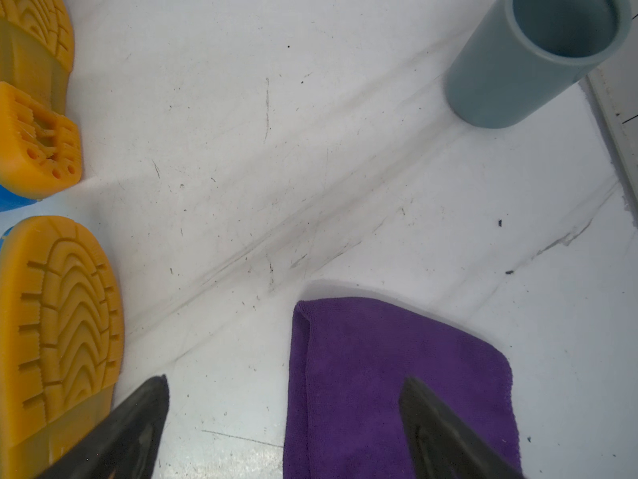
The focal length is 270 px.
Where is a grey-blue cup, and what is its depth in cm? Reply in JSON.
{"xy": [495, 72], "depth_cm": 19.0}
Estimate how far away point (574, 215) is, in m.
0.218
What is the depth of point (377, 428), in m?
0.192
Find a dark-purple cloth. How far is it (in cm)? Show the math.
Pixel: (363, 343)
Edges: (289, 388), (510, 388)
Apparent size = 510 − 289 = 221 px
True size ≈ 16.1 cm
Distance = focal length × true size / apparent size = 270 × 16.1 / 221 = 19.7 cm
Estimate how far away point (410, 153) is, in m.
0.233
